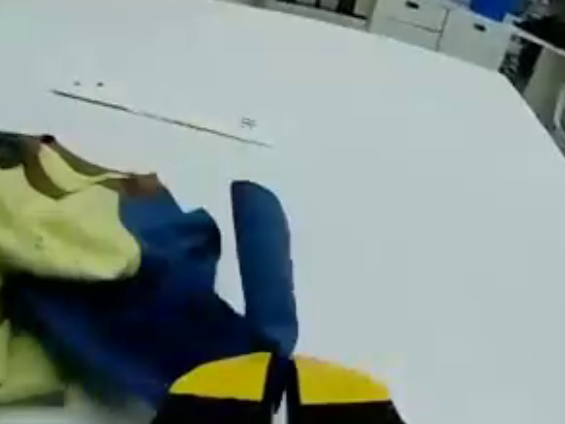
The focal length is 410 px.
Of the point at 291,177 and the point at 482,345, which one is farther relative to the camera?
the point at 291,177

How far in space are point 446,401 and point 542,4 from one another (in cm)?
458.4

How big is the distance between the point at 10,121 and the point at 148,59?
0.813 feet

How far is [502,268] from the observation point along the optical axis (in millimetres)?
331

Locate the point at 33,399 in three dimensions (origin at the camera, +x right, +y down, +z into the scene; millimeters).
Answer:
(-134, 108, 178)

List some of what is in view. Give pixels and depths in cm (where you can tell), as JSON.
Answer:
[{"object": "thin pale strip", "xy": [163, 117], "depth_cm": 42.9}, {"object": "blue cloth", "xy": [163, 320]}]

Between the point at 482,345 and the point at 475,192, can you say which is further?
the point at 475,192

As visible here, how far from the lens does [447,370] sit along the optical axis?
0.24m

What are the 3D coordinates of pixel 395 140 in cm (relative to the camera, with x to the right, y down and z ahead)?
(14.0, -8.6, 48.4)

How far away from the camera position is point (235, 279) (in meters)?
0.28

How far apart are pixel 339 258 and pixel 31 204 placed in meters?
0.23

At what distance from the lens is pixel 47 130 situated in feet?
1.21

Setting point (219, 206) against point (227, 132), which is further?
point (227, 132)

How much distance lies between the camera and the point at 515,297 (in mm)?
305

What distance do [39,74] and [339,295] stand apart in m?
0.48

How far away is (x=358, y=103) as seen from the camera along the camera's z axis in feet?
1.80

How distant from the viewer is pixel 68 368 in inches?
7.62

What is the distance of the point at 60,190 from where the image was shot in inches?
11.61
